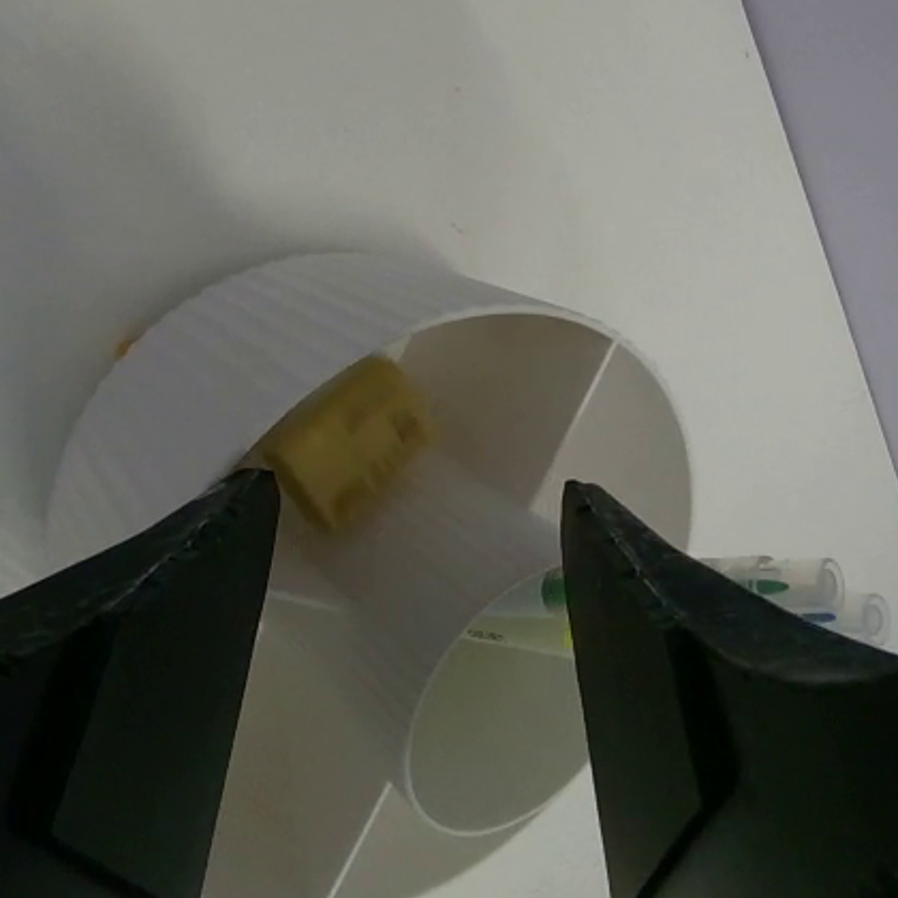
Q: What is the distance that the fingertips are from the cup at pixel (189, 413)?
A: 4.7 cm
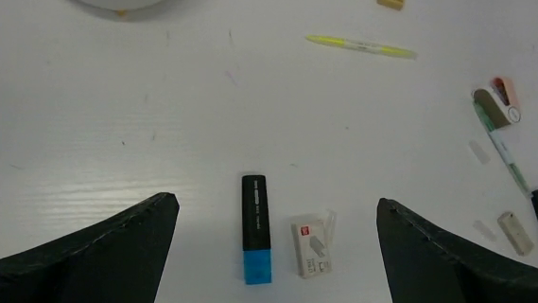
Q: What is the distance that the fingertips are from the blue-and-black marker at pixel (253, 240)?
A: 21.5 cm
